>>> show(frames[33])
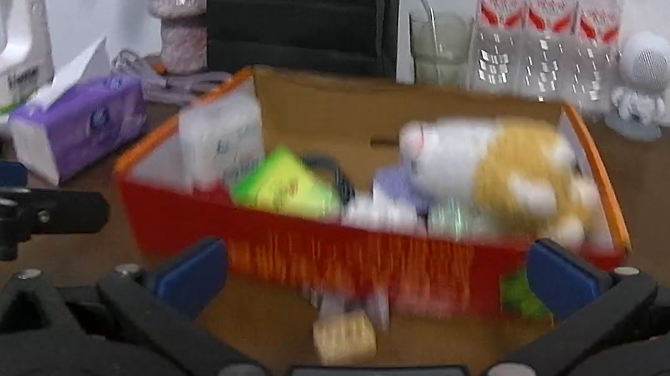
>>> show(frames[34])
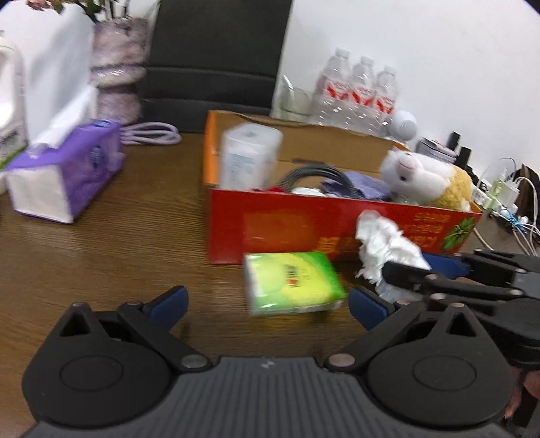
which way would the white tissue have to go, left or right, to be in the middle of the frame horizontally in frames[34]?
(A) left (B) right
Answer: A
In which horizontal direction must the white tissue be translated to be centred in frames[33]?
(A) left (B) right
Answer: B
